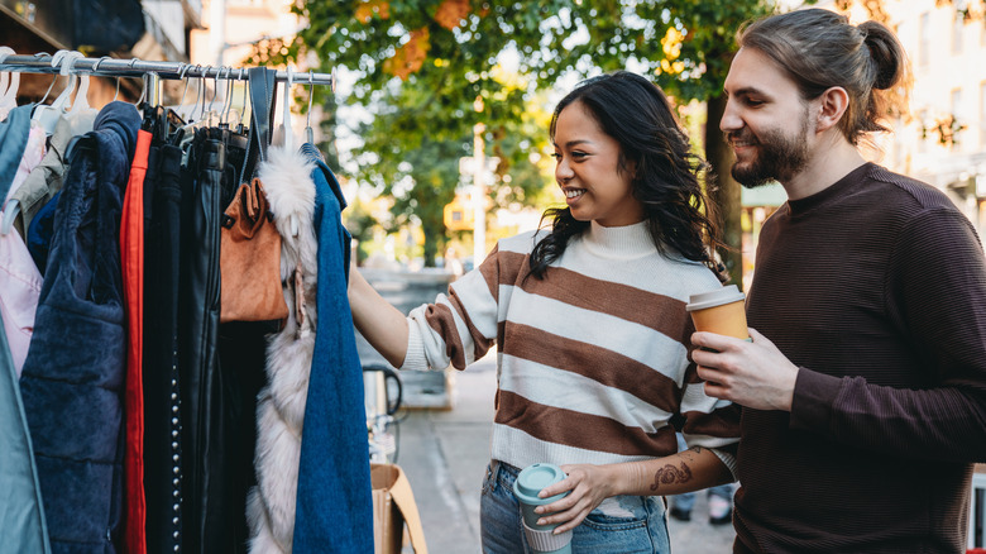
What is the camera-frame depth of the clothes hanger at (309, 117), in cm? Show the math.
Edge pixels: (309, 70), (310, 144)
Real size across the line of sight ≈ 17.2 cm
Apparent size = √((310 − 309)² + (144 − 70)²) = 74 px
Focal length ≈ 690 px
Distance from the camera = focal length × real size ÷ apparent size = 690 × 17.2 ÷ 74 = 160.4 cm
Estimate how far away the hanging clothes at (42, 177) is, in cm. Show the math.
Edge pixels: (70, 123), (5, 233)
Real size across the line of sight ≈ 25.4 cm
Apparent size = √((70 − 5)² + (233 − 123)²) = 128 px
Distance from the camera = focal length × real size ÷ apparent size = 690 × 25.4 ÷ 128 = 136.9 cm
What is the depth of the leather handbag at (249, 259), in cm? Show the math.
Edge pixels: (254, 178), (259, 321)
Real size across the line of sight ≈ 28.6 cm
Apparent size = √((259 − 254)² + (321 − 178)²) = 143 px
Distance from the camera = focal length × real size ÷ apparent size = 690 × 28.6 ÷ 143 = 138.0 cm
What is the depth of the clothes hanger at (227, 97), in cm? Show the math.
Edge pixels: (230, 68), (224, 123)
Real size across the line of sight ≈ 13.0 cm
Apparent size = √((230 − 224)² + (123 − 68)²) = 55 px
Distance from the camera = focal length × real size ÷ apparent size = 690 × 13.0 ÷ 55 = 163.1 cm
